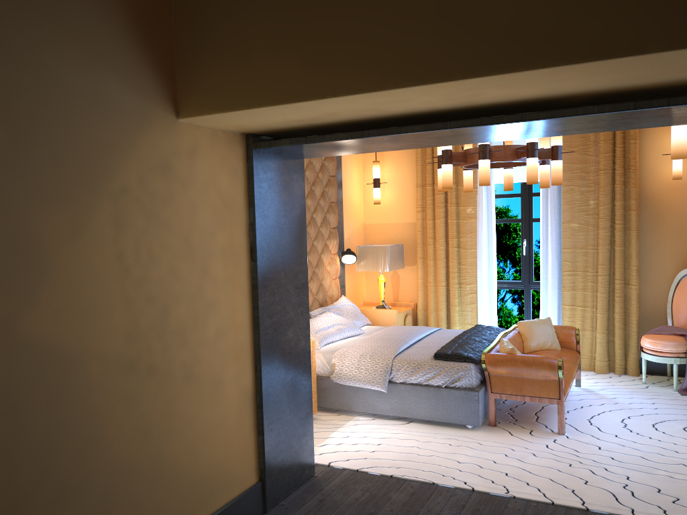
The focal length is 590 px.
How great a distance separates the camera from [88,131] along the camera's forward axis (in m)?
2.38

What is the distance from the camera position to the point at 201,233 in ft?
9.87

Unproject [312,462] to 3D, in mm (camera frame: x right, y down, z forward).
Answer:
(-204, 1286, 3976)

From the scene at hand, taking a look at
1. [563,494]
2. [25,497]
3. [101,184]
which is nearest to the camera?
[25,497]

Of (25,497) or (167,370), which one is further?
(167,370)

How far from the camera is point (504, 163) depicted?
530cm

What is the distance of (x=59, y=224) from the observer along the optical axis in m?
2.27

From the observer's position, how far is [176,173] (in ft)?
9.32

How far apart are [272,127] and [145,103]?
696 millimetres

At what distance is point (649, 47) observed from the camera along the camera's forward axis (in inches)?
77.0

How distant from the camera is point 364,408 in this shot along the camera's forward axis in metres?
5.14

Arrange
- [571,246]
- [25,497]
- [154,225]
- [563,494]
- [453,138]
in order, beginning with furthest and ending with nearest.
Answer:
1. [571,246]
2. [563,494]
3. [453,138]
4. [154,225]
5. [25,497]

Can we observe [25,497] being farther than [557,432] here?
No

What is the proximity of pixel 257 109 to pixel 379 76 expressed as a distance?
1.99 feet

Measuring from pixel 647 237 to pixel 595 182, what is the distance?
0.79m

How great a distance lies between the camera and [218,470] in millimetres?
3138

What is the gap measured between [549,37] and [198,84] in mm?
1558

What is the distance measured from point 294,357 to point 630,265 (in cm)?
417

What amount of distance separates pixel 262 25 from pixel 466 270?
4886mm

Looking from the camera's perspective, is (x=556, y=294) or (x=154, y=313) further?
(x=556, y=294)

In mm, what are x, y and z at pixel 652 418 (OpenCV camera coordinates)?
(2553, 1224, 4915)

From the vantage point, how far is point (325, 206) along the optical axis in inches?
258

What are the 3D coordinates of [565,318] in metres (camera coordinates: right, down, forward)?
(2.46, 0.53, 6.57)
